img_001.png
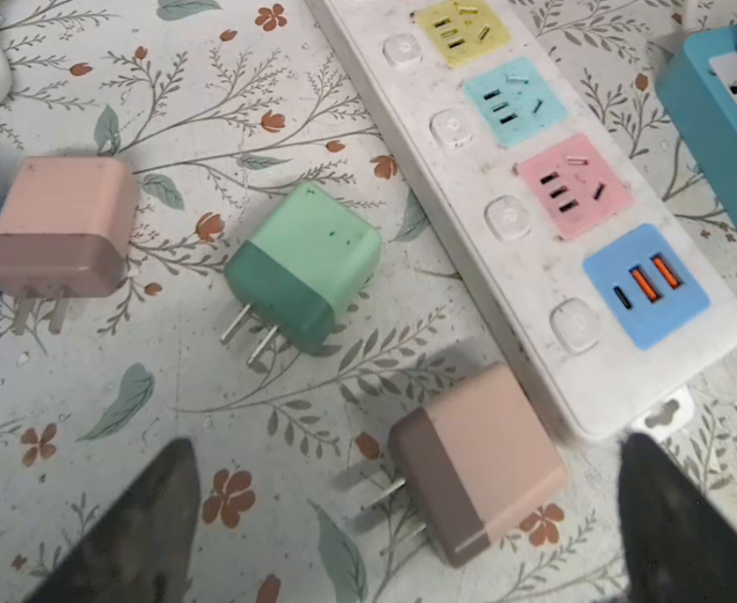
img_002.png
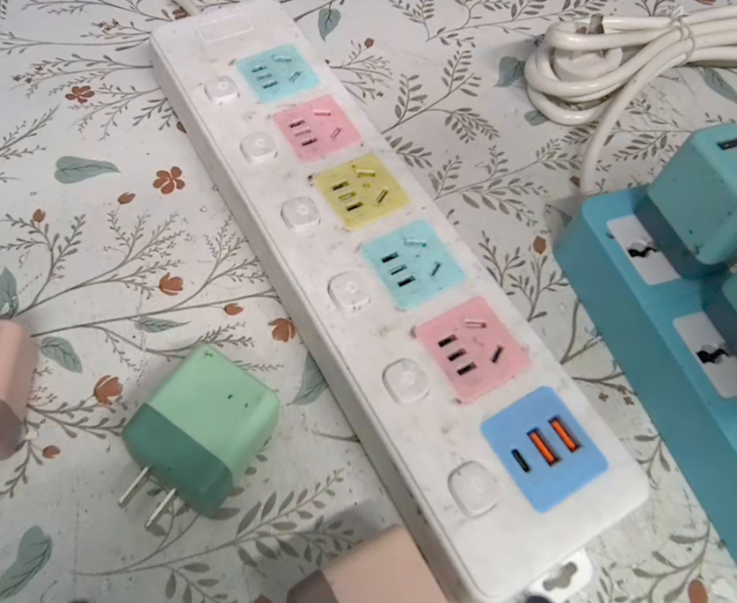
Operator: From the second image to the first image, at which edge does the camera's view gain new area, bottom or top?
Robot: bottom
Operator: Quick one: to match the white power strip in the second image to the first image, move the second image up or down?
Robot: up
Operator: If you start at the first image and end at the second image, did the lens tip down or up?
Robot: up
